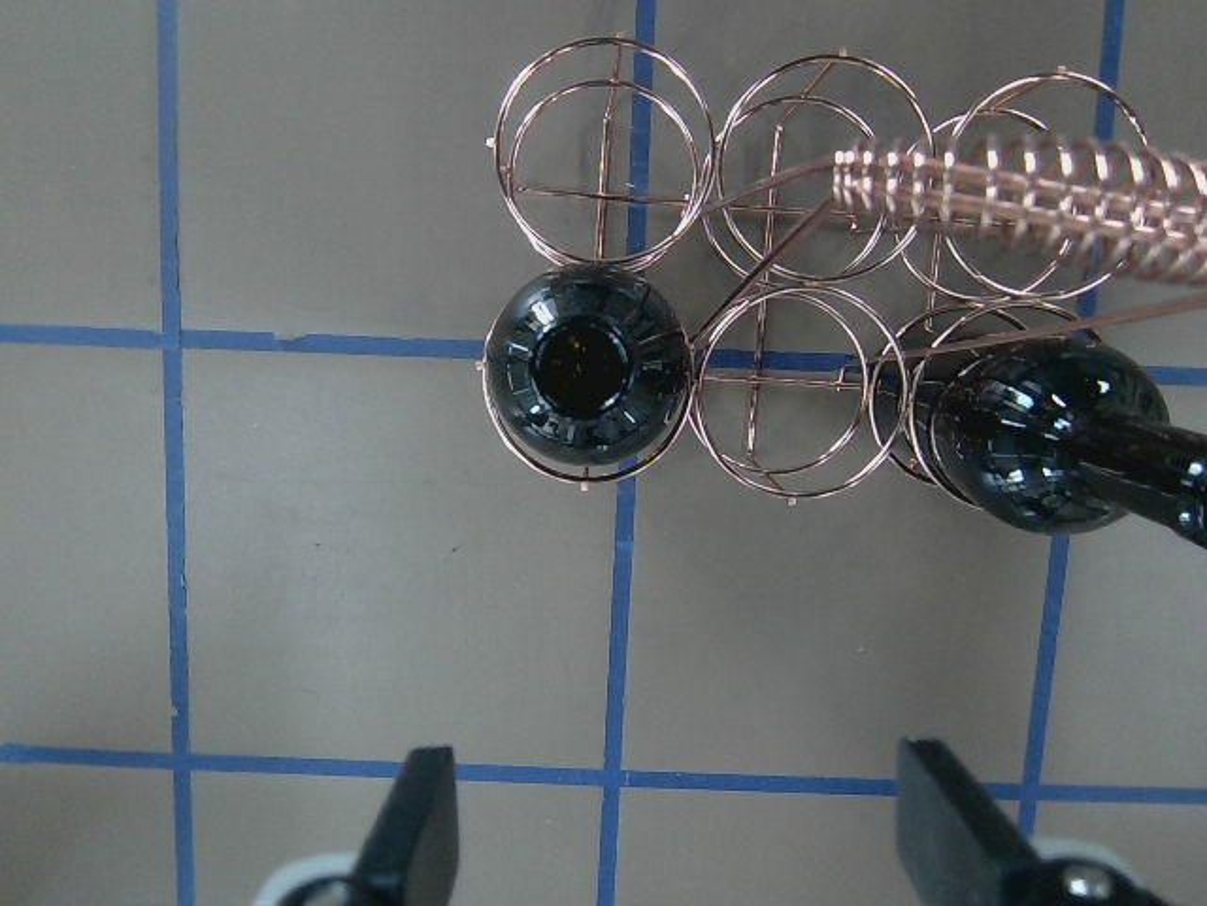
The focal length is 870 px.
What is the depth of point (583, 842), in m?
0.50
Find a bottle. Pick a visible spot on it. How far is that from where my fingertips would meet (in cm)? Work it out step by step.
Where the fingertips would meet: at (673, 775), depth ≈ 16.0 cm
Bottle: at (1053, 435), depth ≈ 28.6 cm
Ahead = object depth - fingertip depth = 28.6 - 16.0 = 12.6 cm
Right of the fingertips ≈ 13.4 cm
Down from the fingertips ≈ -6.4 cm
Total distance = sqrt(ahead^2 + right^2 + down^2) = sqrt(12.6^2 + 13.4^2 + (-6.4)^2) = 19.5 cm
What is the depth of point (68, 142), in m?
0.45
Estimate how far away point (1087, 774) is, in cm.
49.3
